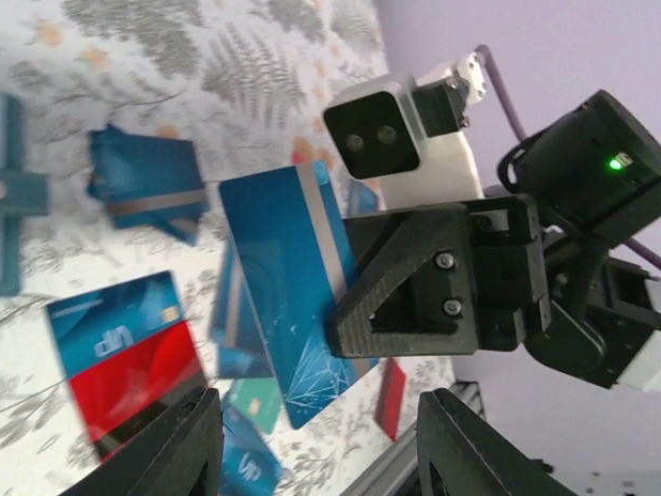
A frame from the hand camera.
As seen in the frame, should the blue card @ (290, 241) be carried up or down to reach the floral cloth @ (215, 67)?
up

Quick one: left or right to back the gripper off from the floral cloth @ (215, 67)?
right

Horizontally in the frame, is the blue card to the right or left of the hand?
left

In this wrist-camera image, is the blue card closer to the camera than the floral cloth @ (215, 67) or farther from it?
closer

